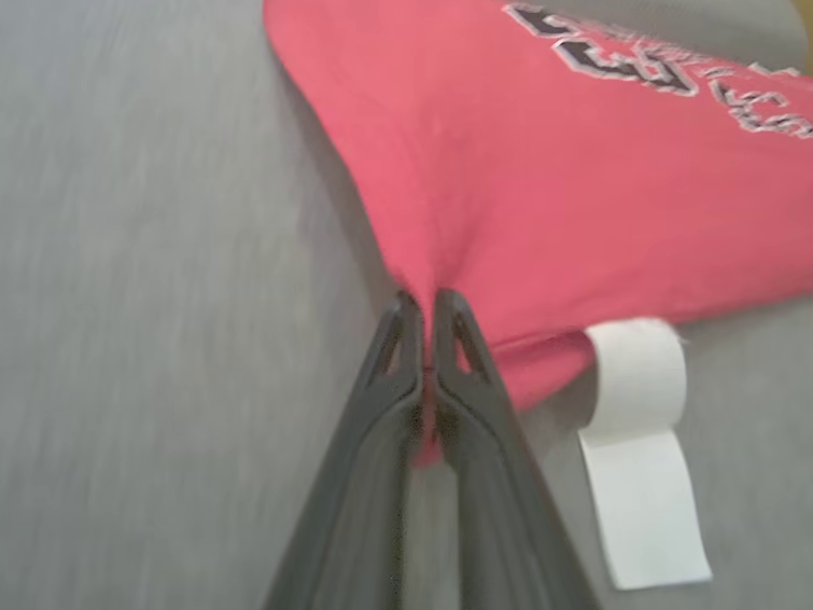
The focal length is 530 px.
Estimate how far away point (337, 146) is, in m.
0.15
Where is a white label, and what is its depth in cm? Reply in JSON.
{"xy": [640, 453], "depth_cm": 13.0}
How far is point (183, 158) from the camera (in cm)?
15.0
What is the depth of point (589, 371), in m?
0.14
